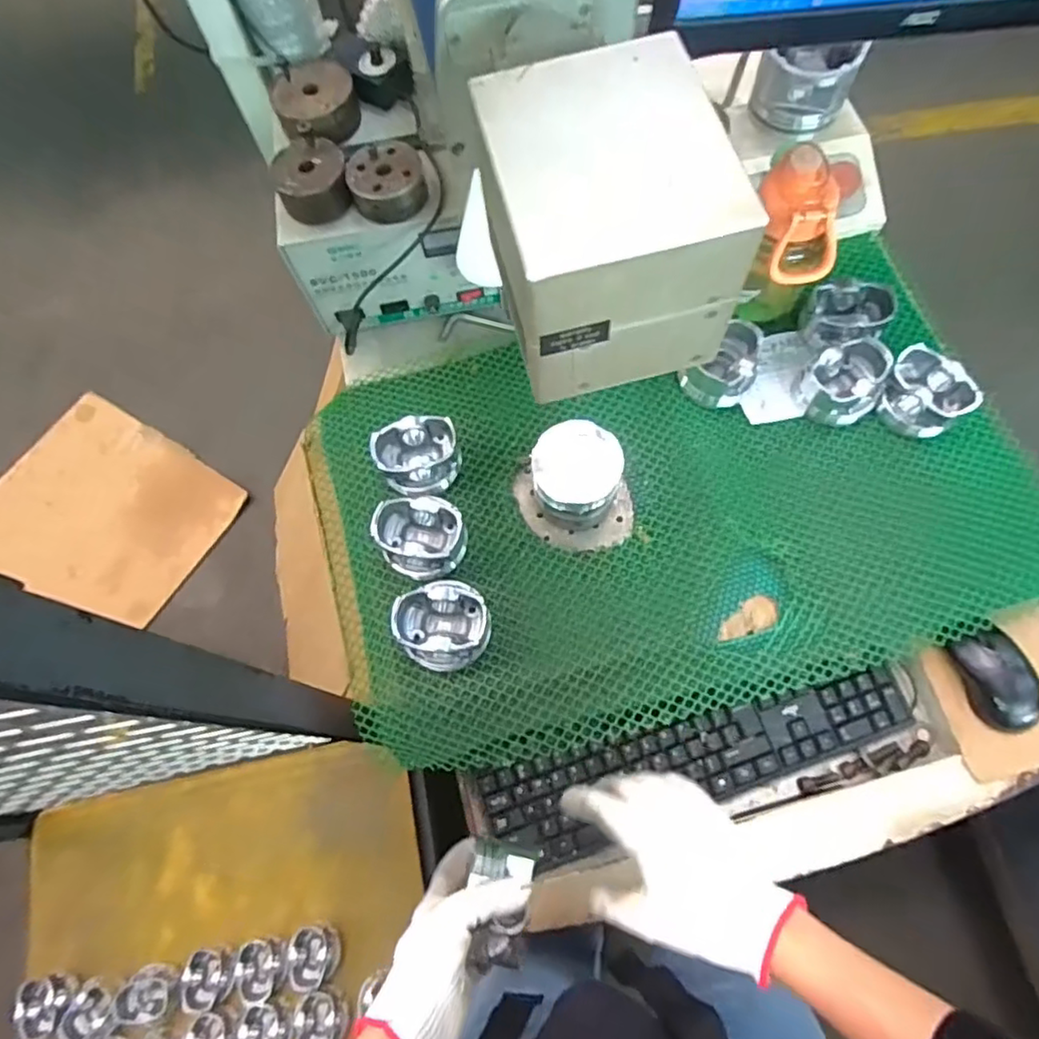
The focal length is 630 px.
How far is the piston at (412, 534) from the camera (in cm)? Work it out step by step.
Endpoints: (371, 537), (467, 537)
Real size ≈ 9.2 cm
Apparent size = 467 − 371 = 96 px
Distance from the camera = focal length × real size / apparent size = 630 × 9.2 / 96 = 60.4 cm
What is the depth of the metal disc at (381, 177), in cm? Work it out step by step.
Endpoints: (391, 140), (391, 224)
Real size ≈ 8.0 cm
Apparent size = 224 − 140 = 84 px
Distance from the camera = focal length × real size / apparent size = 630 × 8.0 / 84 = 60.0 cm
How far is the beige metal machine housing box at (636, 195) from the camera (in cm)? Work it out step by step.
Endpoints: (585, 50), (664, 374)
Real size ≈ 15.6 cm
Apparent size = √((664 − 585)² + (374 − 50)²) = 333 px
Distance from the camera = focal length × real size / apparent size = 630 × 15.6 / 333 = 29.5 cm
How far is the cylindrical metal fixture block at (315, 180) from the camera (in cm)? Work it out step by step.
Endpoints: (310, 135), (310, 225)
Real size ≈ 8.7 cm
Apparent size = 225 − 135 = 90 px
Distance from the camera = focal length × real size / apparent size = 630 × 8.7 / 90 = 60.9 cm
